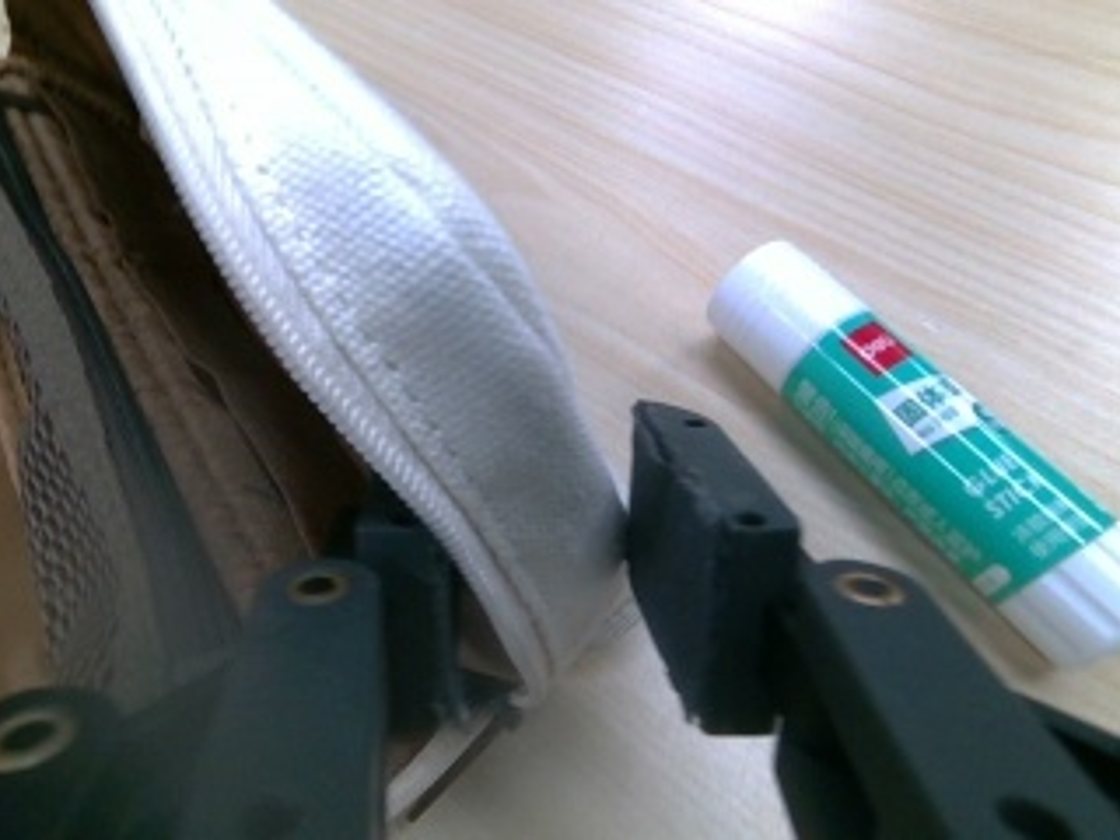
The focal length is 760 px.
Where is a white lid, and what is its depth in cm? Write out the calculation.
Position in the image: (782, 302)
Edges: (736, 351), (820, 267)
Apparent size = sqrt((820 - 736)**2 + (351 - 267)**2) = 119 px
Actual size ~ 2.5 cm
Depth = focal length * actual size / apparent size = 760 * 2.5 / 119 = 16.0 cm
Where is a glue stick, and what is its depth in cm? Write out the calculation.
Position in the image: (1058, 565)
Edges: (896, 508), (982, 407)
Apparent size = sqrt((982 - 896)**2 + (508 - 407)**2) = 133 px
Actual size ~ 2.5 cm
Depth = focal length * actual size / apparent size = 760 * 2.5 / 133 = 14.3 cm
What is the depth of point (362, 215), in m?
0.076
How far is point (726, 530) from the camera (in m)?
0.073
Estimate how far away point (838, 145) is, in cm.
22.1
